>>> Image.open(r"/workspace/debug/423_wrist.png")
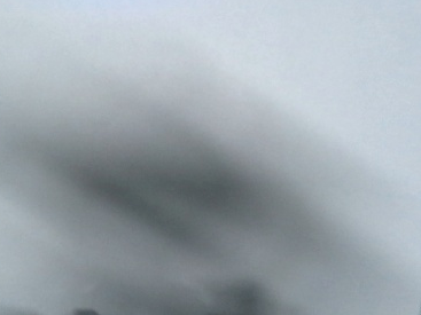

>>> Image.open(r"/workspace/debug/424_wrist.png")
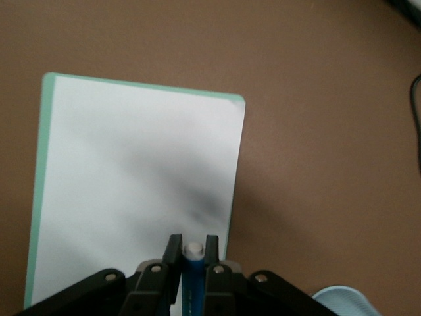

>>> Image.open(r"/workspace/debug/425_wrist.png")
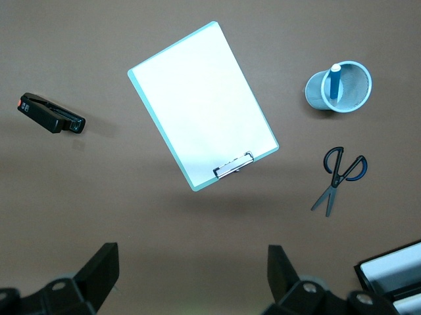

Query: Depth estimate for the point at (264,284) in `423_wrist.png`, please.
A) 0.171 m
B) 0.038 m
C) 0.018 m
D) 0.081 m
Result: A) 0.171 m
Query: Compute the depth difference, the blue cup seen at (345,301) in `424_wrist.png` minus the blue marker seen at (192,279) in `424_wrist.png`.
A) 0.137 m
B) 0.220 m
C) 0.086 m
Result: A) 0.137 m
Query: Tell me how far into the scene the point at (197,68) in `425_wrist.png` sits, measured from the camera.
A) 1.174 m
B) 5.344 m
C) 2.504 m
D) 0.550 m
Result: D) 0.550 m
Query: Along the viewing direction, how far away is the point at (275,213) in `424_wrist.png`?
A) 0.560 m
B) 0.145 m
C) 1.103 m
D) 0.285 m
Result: D) 0.285 m
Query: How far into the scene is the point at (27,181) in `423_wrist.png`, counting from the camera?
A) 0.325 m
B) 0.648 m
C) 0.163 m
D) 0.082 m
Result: C) 0.163 m
